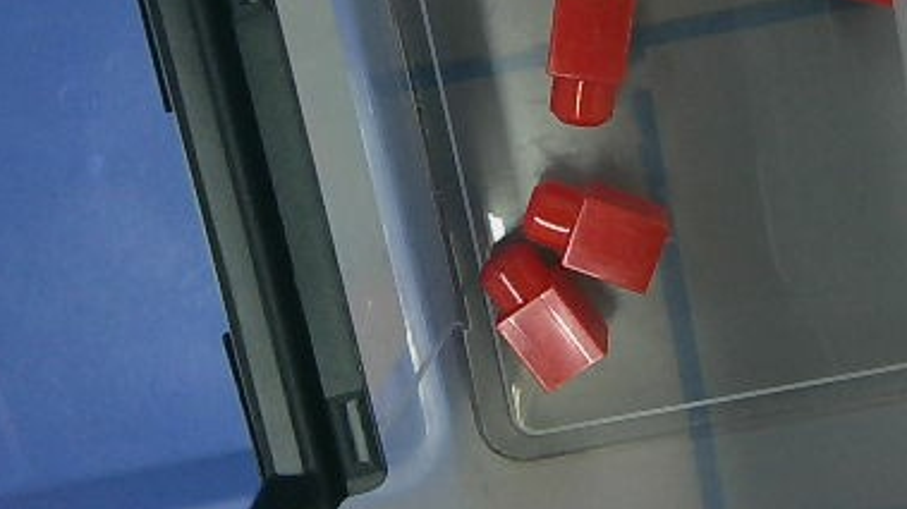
Q: Does moving the latch @ <257, 211> to the image centre require decreasing its x-coordinate?
A: no
Q: Which of the lone block @ <589, 51> or the latch @ <257, 211> would a right-to-left scan of the image pass over second?
A: the latch
